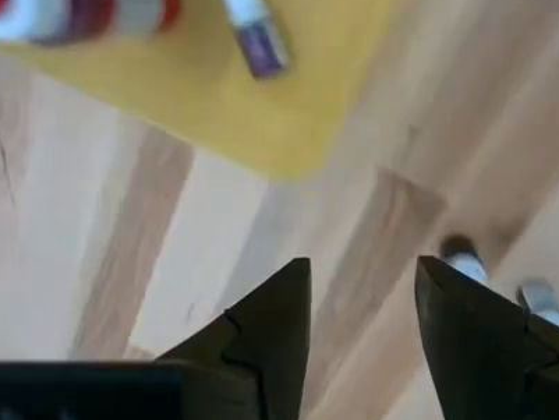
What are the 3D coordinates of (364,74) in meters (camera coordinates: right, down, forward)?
(0.041, -0.065, 0.212)

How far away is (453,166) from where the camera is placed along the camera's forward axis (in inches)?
8.72

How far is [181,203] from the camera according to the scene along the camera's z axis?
260 millimetres

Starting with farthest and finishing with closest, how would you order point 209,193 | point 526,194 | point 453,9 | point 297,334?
point 209,193, point 526,194, point 453,9, point 297,334

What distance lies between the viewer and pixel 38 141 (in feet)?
0.860

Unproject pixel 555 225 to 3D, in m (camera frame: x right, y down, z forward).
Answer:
(0.145, 0.008, 0.223)

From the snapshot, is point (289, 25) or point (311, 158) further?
point (311, 158)

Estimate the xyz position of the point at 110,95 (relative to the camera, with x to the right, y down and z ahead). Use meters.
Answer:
(-0.087, -0.059, 0.242)

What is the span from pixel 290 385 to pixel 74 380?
5.1cm

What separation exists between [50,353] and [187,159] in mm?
186

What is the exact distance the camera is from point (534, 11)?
18.6 centimetres

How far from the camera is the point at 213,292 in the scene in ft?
0.925

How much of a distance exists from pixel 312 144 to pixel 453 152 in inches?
2.81

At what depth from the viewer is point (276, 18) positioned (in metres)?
0.209

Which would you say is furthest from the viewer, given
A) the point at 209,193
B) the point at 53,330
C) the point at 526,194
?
the point at 53,330

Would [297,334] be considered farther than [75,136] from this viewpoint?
No

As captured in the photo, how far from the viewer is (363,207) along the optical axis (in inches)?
9.46

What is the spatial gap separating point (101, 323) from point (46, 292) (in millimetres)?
39

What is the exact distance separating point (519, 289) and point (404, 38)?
0.496 feet

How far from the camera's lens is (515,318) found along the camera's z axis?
6.9cm

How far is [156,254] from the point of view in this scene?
27.8 cm

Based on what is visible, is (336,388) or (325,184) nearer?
(325,184)

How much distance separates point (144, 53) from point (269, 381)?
203 mm
